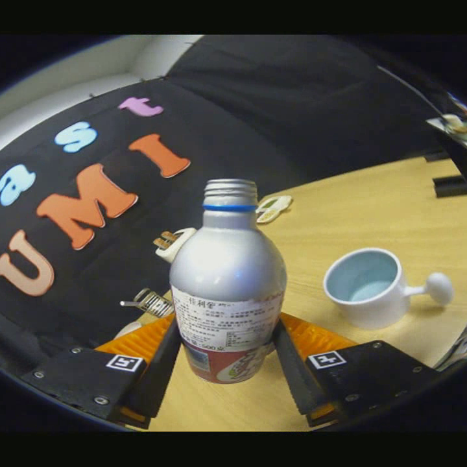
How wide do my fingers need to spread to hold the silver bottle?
about 5.7 cm
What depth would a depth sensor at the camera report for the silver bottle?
about 8.9 cm
